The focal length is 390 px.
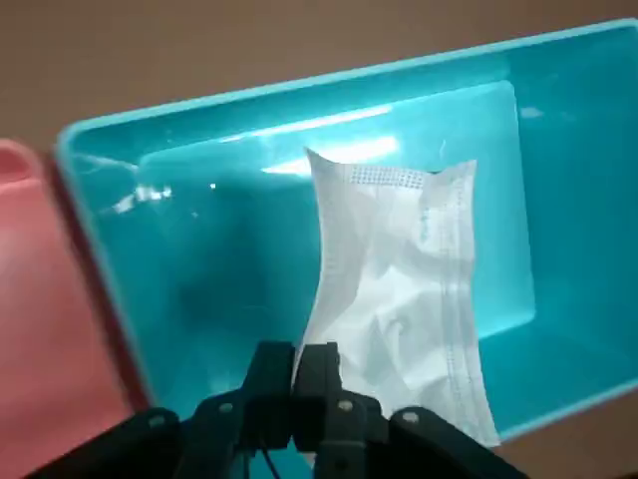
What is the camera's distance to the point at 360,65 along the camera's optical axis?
284 mm

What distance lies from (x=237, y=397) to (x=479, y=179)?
11.14 inches

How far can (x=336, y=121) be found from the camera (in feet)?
0.943

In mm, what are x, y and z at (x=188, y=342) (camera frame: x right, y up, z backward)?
(-97, -72, -280)

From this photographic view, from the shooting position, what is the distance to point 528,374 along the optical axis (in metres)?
0.299

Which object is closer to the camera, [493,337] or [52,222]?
[52,222]

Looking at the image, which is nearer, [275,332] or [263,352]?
[263,352]

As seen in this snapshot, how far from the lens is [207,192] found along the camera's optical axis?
275 millimetres

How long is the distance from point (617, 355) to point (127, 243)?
0.347 m

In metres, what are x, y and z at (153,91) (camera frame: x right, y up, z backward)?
(-0.113, 0.102, -0.256)

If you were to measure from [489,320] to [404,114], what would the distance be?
7.88 inches

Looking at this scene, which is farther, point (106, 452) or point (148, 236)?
point (148, 236)

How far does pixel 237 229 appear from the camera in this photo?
0.934 ft

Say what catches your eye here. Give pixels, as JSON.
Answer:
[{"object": "used mask", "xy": [399, 290]}, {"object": "blue box", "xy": [250, 111]}]

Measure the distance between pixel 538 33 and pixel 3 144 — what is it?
0.368 meters

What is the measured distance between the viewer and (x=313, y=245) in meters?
0.300

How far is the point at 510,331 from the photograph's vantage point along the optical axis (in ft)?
1.162

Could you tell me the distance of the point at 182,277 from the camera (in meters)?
0.281
